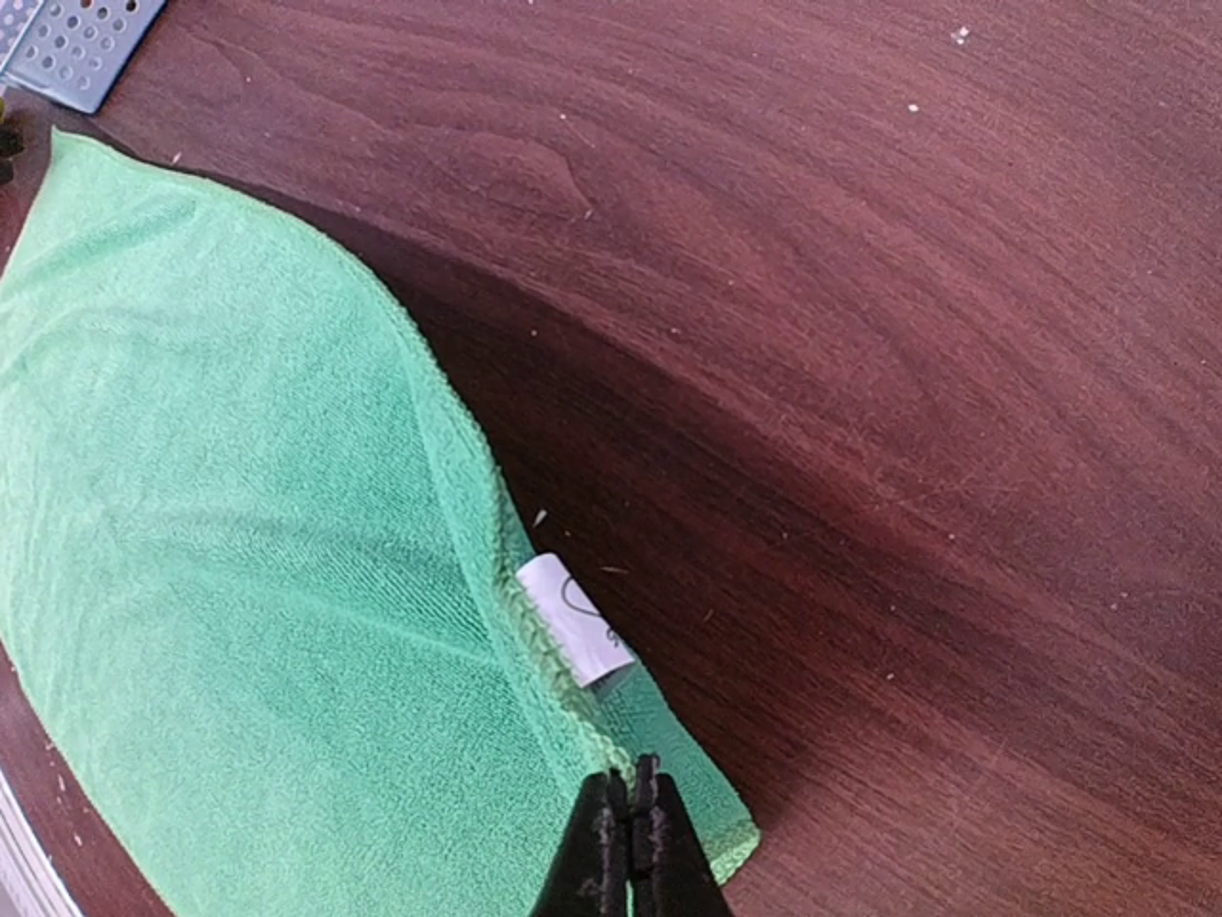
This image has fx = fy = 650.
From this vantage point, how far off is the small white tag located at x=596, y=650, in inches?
4.5

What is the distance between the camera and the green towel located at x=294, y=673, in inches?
7.2

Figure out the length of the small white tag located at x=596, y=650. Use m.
0.026

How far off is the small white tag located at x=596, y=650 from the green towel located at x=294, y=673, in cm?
12.7

